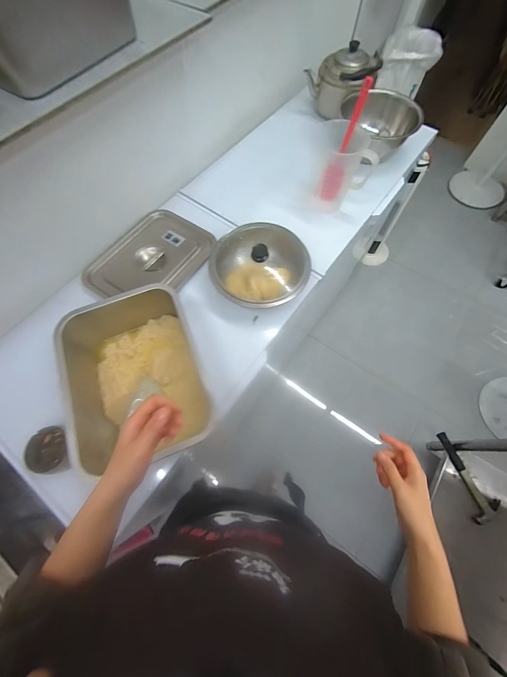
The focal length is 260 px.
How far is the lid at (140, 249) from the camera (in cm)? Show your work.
Opposite edges: (104, 298), (191, 222)
Actual size ≈ 34.0 cm
Apparent size = √((191 - 104)² + (298 - 222)²) = 116 px
Depth = focal length · actual size / apparent size = 260 · 34.0 / 116 = 76.2 cm
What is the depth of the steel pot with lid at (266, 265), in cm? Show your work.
Opposite edges: (208, 265), (311, 265)
Actual size ≈ 27.5 cm
Apparent size = 311 - 208 = 103 px
Depth = focal length · actual size / apparent size = 260 · 27.5 / 103 = 69.4 cm
